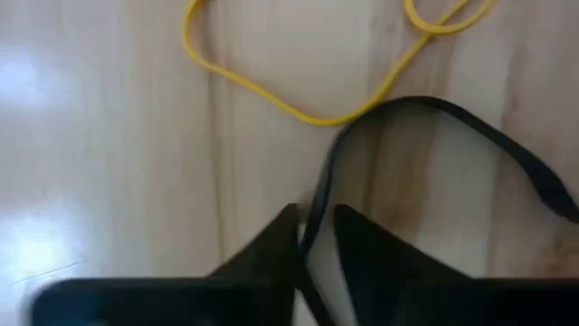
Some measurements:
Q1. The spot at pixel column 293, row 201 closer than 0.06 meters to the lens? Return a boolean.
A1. false

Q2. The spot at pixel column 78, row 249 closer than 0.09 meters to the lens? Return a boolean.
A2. false

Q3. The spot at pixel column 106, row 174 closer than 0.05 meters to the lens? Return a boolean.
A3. false

